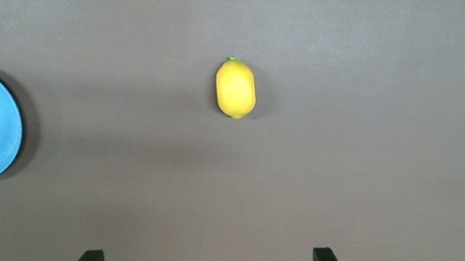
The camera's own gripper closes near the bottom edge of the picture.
Query: Which way is the lemon from the gripper, left or right? Tell me briefly.
Result: Hmm, right.
Query: up or down in the cam view to aim at the lemon
Answer in a sentence.
Result: Camera frame says up.
Query: How far forward must the end effector still travel before its fingertips draw even with the lemon? Answer in a sentence.
Result: It's 0.351 m.
